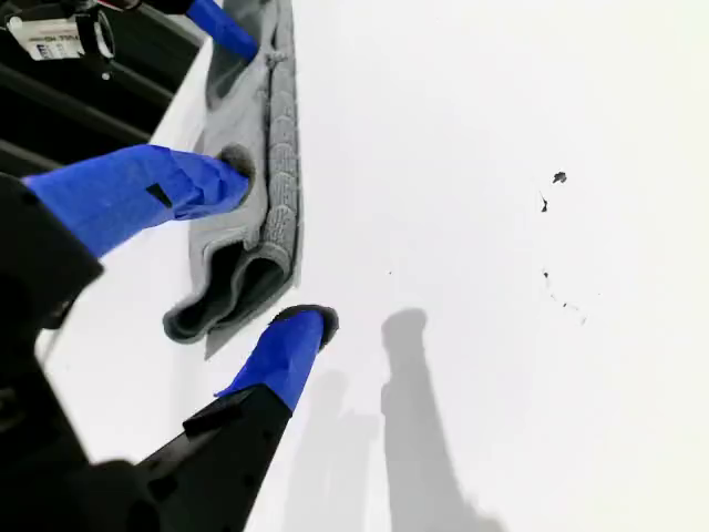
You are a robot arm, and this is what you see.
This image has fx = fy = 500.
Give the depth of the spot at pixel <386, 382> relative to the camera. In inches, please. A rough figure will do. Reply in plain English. The z-distance from the camera to the spot at pixel <386, 382> is 6 in.
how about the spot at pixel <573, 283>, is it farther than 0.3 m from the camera no
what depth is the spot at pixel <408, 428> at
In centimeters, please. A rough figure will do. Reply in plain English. Seen from the camera, the spot at pixel <408, 428> lies at a depth of 15 cm.
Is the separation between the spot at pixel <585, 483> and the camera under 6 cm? no
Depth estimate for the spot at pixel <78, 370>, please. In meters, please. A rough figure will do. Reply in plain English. From the lens, the spot at pixel <78, 370> is about 0.49 m away.
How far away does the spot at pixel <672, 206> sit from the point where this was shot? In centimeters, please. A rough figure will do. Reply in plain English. The spot at pixel <672, 206> is at a depth of 11 cm.
